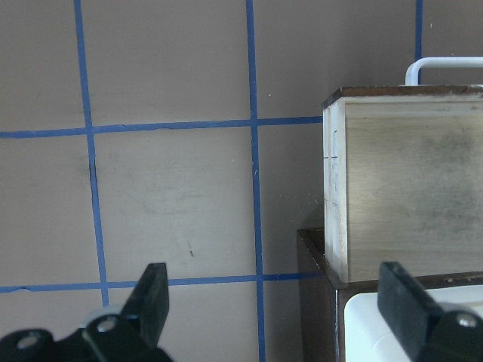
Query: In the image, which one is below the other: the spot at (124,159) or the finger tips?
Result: The finger tips.
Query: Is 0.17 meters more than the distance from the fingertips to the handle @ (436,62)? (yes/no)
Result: No.
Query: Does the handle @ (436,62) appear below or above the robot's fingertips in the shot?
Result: Above.
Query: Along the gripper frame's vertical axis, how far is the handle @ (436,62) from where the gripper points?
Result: 0.115 meters up.
